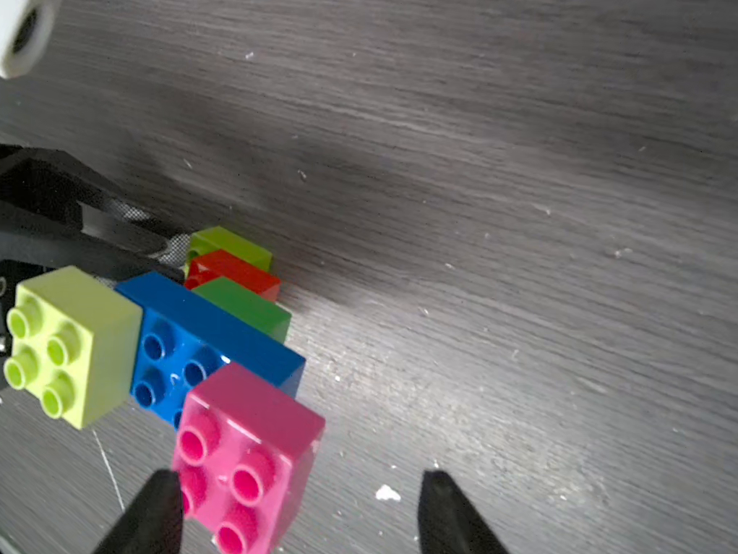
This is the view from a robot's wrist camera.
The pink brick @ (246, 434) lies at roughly 11.5cm from the camera.
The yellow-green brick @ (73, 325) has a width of 3.4cm.
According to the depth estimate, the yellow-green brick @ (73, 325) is 13.5cm from the camera.
